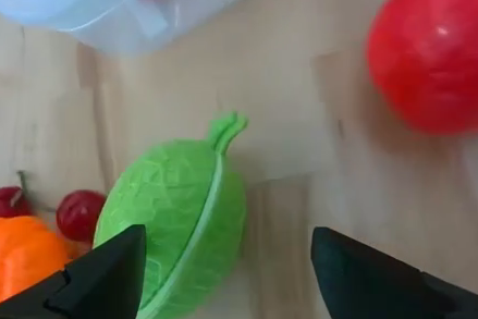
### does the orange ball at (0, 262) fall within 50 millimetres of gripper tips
No.

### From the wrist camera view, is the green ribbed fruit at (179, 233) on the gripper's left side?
Yes.

